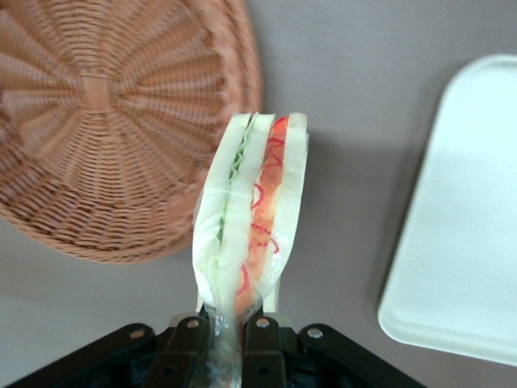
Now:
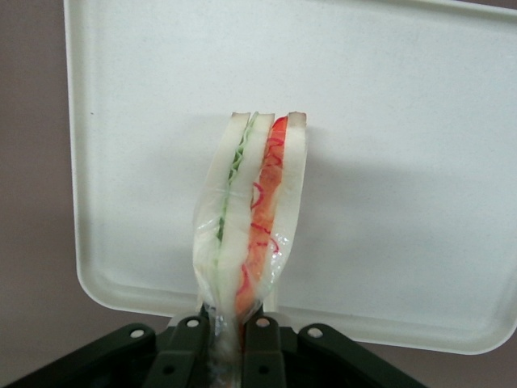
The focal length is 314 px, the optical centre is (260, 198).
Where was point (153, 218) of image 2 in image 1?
[453, 268]
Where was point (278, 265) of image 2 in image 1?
moved
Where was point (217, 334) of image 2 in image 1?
moved
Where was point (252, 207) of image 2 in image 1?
moved
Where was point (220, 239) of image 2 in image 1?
moved
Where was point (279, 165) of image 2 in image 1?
moved
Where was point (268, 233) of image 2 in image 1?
moved
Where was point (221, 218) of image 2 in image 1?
moved
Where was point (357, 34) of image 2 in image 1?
out of view
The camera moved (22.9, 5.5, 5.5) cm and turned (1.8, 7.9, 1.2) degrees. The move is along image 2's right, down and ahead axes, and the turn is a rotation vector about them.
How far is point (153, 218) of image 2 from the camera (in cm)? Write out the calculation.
Same point in image 1: (453, 268)
Lens distortion: small
Corrected for the turn = (453, 268) rotated by (-1.8, -7.9, -1.2) degrees = (400, 270)
Parallax in x = 400 - 153 = 247 px
Pixels from centre = 400 - 260 = 140 px
Depth = (focal length * move right - pixels from centre * move ahead) / parallax = (314 * 22.9 - 140 * 5.5) / 247 = (7190.6 - 770) / 247 = 6420.6 / 247 = 26.0 cm
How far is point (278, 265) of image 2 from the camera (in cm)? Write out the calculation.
Same point in image 1: it moved, so can't triangulate
Estimated depth: about 13.6 cm
